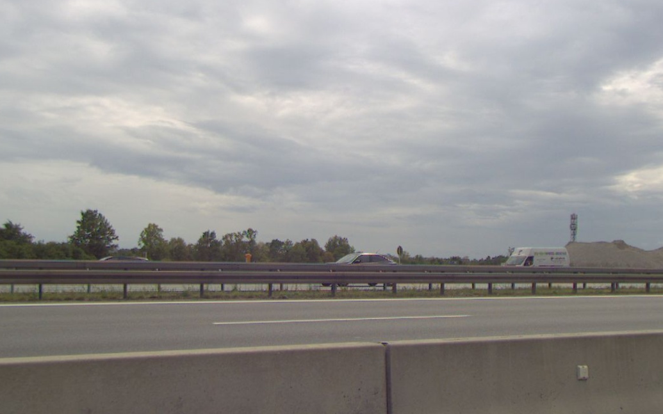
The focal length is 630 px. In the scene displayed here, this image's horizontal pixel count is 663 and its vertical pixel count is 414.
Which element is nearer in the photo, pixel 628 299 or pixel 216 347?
pixel 216 347

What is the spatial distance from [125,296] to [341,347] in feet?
26.8

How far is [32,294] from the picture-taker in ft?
48.7

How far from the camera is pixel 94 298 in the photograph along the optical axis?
567 inches

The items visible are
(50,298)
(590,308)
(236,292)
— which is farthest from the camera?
(236,292)

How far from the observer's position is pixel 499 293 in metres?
19.7

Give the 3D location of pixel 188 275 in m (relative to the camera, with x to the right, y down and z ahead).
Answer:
(-3.73, 1.70, 16.14)

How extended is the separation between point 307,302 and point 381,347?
6306 mm

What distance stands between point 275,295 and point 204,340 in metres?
7.28

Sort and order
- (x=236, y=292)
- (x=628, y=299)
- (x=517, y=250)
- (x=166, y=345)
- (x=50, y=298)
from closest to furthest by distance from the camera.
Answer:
(x=166, y=345)
(x=50, y=298)
(x=236, y=292)
(x=628, y=299)
(x=517, y=250)

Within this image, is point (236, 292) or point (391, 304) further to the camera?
point (236, 292)

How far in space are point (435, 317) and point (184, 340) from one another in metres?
5.74

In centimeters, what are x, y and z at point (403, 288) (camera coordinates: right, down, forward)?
(225, 246, 1988)

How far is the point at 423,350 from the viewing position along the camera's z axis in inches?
355

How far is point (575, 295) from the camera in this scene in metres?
19.7

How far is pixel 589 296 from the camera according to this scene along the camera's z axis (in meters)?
19.5

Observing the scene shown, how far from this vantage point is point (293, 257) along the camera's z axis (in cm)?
2075

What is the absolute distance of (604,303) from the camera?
17.3 meters

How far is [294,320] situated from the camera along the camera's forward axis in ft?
37.5

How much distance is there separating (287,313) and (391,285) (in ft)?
24.1

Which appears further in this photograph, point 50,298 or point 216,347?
point 50,298

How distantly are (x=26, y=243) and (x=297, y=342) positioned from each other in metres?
63.0

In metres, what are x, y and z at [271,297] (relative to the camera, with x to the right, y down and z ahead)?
(-1.53, 2.22, 15.94)
